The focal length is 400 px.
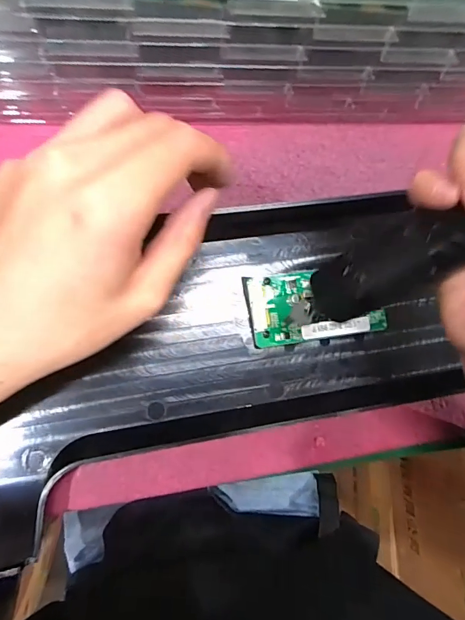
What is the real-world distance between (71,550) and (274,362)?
37.6cm

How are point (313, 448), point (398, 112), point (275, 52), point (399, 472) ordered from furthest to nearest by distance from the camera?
point (399, 472) > point (398, 112) > point (313, 448) > point (275, 52)

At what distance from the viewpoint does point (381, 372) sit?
0.29 m

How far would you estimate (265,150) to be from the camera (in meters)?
0.30

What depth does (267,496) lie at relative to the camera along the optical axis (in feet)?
1.42

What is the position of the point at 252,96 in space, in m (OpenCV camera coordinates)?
(0.014, -0.147, 0.279)

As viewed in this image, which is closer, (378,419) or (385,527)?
(378,419)

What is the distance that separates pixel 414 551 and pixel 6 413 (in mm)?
757

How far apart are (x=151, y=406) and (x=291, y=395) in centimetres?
9.5

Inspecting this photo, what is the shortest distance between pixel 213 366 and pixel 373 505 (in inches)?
30.49

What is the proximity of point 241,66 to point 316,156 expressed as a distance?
0.09 metres

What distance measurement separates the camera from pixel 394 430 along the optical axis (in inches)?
11.44

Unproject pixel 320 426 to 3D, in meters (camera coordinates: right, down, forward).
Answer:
(0.061, 0.081, 0.281)

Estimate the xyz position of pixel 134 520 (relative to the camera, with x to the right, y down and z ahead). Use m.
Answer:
(-0.094, 0.203, 0.391)

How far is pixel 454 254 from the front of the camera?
17.7 centimetres

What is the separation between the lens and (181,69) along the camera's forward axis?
9.87 inches

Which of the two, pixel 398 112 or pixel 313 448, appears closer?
pixel 313 448

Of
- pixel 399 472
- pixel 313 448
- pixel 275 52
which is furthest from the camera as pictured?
pixel 399 472

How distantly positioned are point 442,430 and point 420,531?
1.788 ft

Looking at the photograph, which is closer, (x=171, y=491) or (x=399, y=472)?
(x=171, y=491)

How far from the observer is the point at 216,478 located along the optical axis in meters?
0.27

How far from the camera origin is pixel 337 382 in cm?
28.3

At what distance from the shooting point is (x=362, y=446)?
0.939ft
